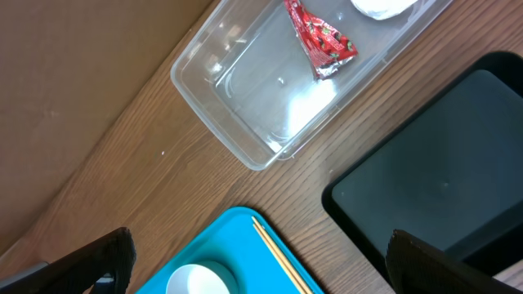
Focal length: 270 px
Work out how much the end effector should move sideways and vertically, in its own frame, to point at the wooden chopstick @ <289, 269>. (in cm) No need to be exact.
Right: 5 cm, down: 27 cm
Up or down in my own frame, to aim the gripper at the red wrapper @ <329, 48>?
Up
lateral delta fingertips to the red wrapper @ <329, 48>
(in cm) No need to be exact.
Right: 10 cm
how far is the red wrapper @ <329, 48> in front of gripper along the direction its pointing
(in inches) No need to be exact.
13 in
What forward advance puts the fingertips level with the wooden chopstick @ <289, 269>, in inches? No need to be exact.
9 in
